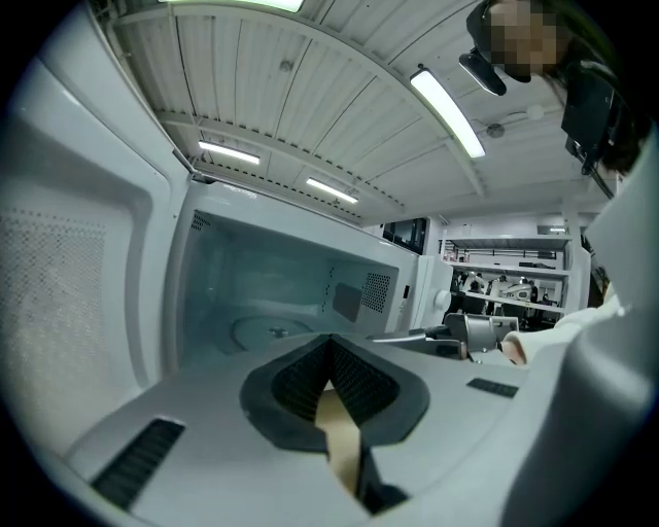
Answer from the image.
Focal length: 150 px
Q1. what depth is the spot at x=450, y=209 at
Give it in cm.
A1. About 305.8 cm.

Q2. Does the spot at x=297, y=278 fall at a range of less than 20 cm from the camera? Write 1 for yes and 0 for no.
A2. 0

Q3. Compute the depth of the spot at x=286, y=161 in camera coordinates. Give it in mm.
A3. About 2824 mm.

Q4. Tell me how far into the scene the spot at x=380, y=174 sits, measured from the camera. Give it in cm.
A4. About 278.7 cm.

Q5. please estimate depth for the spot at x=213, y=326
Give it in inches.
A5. About 9.0 in.

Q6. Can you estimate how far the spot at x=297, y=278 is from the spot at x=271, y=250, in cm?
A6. About 11.0 cm.

